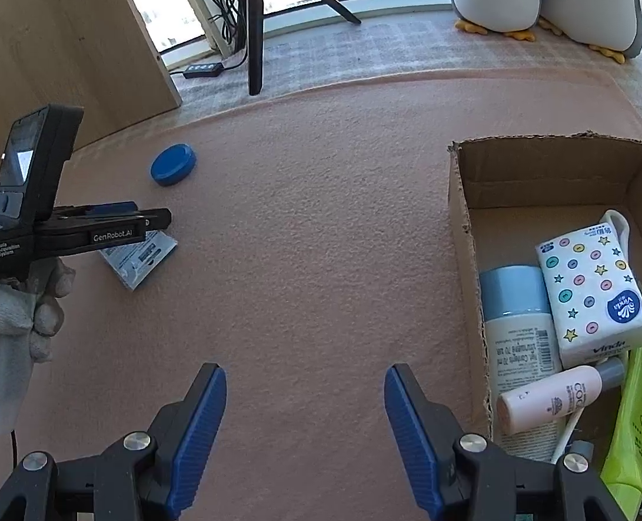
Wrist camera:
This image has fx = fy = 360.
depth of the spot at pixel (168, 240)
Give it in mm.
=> 296 millimeters
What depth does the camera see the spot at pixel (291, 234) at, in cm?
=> 27.3 centimeters
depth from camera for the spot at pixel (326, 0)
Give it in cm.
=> 38.3 centimeters
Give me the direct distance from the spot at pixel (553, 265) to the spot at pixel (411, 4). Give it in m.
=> 0.436 meters
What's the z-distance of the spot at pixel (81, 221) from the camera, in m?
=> 0.203 meters
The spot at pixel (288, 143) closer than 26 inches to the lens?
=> yes
